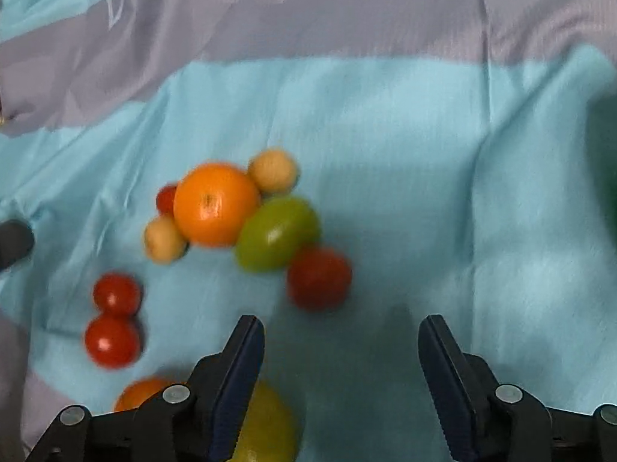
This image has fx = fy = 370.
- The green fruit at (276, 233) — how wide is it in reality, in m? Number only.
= 0.027
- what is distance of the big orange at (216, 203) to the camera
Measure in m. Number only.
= 0.168
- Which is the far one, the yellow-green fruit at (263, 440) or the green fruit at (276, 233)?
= green fruit
